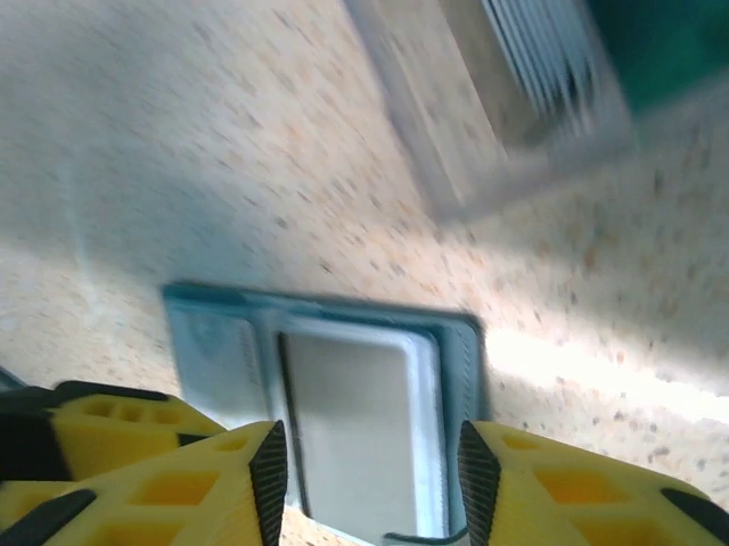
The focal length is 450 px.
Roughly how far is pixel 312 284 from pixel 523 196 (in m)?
0.082

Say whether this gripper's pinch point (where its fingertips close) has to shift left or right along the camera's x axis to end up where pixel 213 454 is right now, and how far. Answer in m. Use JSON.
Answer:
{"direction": "left", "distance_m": 0.027}

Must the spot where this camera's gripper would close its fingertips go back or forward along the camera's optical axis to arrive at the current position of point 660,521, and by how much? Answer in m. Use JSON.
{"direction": "back", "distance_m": 0.038}

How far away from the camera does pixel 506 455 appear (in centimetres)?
7.2

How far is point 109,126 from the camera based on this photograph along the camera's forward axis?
0.687 ft

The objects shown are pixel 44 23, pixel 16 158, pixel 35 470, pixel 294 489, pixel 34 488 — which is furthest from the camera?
pixel 16 158

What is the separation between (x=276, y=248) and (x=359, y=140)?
0.183 ft

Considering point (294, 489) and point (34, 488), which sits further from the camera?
point (294, 489)

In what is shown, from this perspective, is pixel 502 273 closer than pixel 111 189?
Yes

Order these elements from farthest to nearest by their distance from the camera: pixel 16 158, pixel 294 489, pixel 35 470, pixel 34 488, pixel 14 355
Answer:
pixel 14 355
pixel 16 158
pixel 294 489
pixel 35 470
pixel 34 488

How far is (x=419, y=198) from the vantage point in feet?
0.433

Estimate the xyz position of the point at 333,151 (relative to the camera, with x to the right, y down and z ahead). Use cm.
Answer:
(-1.1, -4.1, 14.4)

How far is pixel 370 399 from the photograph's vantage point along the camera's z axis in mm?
153

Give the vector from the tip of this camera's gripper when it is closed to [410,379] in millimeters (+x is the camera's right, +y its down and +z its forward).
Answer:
(13, -2, 49)

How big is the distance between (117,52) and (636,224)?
8.26 inches

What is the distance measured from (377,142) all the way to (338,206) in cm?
2.6

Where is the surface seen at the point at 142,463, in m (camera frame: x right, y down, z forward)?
(-0.036, 0.030, 0.071)

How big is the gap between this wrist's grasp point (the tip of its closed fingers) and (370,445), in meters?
0.070

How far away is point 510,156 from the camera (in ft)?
0.376

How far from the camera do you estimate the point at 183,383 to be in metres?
0.215

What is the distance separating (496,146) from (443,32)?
0.032 meters

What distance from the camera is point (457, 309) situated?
0.445ft

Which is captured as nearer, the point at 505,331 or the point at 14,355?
the point at 505,331

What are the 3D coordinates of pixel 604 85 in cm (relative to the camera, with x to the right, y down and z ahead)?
(5.3, -4.3, 9.9)

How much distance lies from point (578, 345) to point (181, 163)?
0.542 ft

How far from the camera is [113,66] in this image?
19.5 cm

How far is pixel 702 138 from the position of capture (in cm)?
9.2
